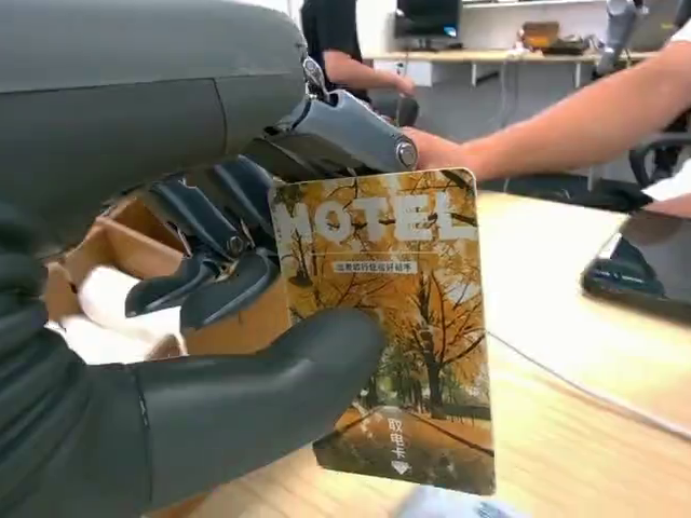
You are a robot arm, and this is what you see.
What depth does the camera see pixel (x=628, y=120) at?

~53.6 cm

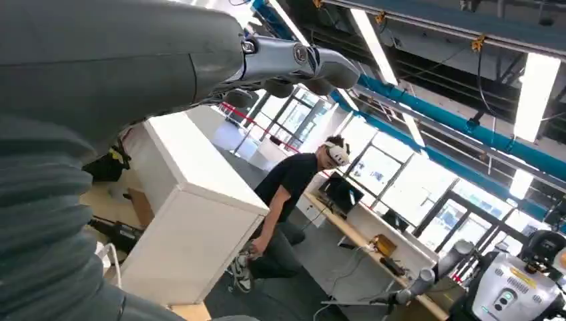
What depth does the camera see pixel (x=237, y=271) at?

~199.5 cm

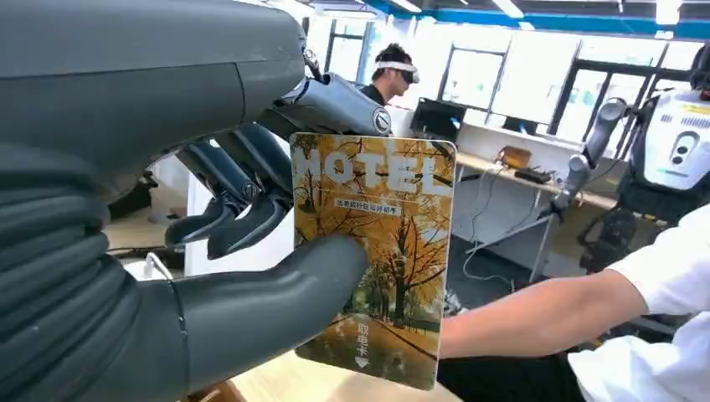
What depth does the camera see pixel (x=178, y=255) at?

~59.3 cm

